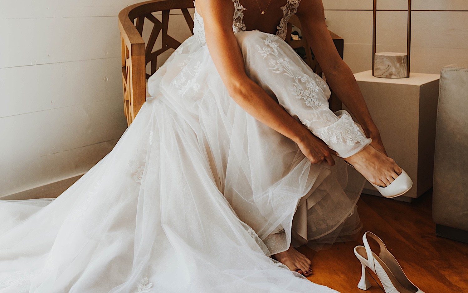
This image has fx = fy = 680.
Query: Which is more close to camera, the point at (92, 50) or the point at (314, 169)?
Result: point at (314, 169)
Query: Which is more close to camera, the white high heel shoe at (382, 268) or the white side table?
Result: white high heel shoe
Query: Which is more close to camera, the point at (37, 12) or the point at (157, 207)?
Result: point at (157, 207)
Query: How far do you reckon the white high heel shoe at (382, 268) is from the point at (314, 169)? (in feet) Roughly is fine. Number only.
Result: 1
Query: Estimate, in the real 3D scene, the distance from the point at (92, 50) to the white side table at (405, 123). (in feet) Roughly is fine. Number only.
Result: 3
